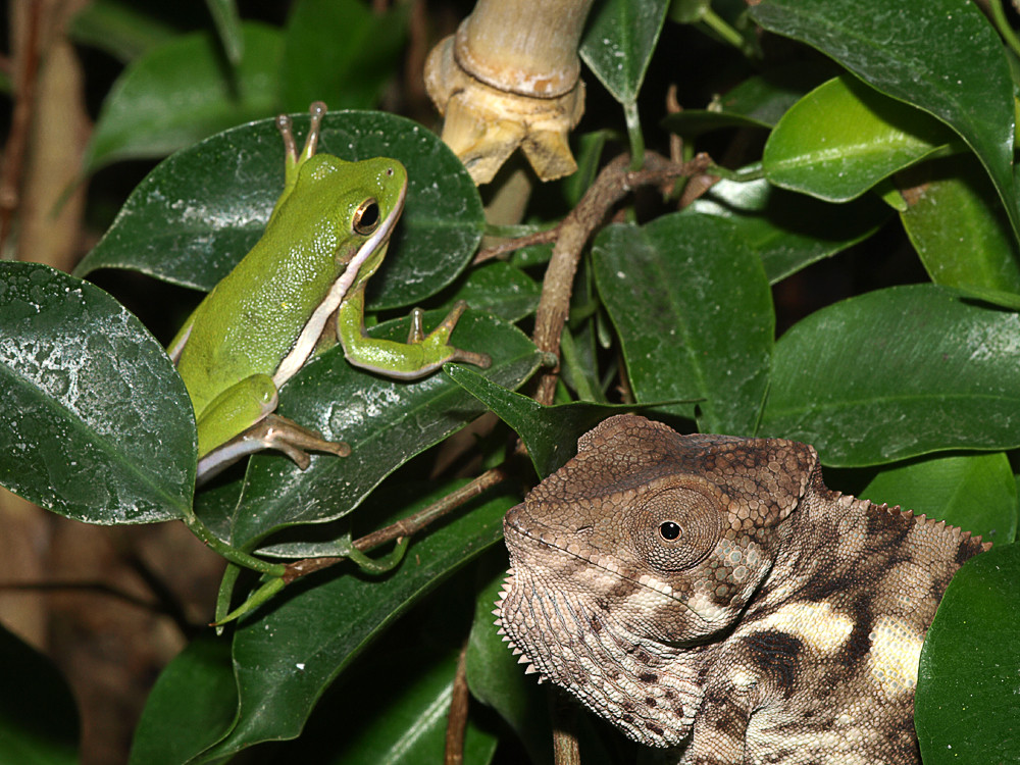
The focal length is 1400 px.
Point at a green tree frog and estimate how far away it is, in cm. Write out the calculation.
Location: (300, 307)
Opposite edges: (205, 478), (379, 157)
Size in pixels = √((379 - 205)² + (478 - 157)²) = 365 px
Real size ≈ 4.9 cm
Depth = focal length · real size / size in pixels = 1400 · 4.9 / 365 = 18.8 cm
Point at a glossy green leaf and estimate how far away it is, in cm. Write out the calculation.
Location: (250, 185)
Opposite edges: (118, 215), (479, 200)
Size in pixels = √((479 - 118)² + (215 - 200)²) = 361 px
Real size ≈ 4.5 cm
Depth = focal length · real size / size in pixels = 1400 · 4.5 / 361 = 17.5 cm
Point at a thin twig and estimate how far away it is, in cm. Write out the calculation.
Location: (580, 236)
Opposite edges: (536, 399), (648, 152)
Size in pixels = √((648 - 536)² + (399 - 152)²) = 271 px
Real size ≈ 3.4 cm
Depth = focal length · real size / size in pixels = 1400 · 3.4 / 271 = 17.6 cm
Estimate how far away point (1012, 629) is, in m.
0.15
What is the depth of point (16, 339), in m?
0.15
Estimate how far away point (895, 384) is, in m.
0.17
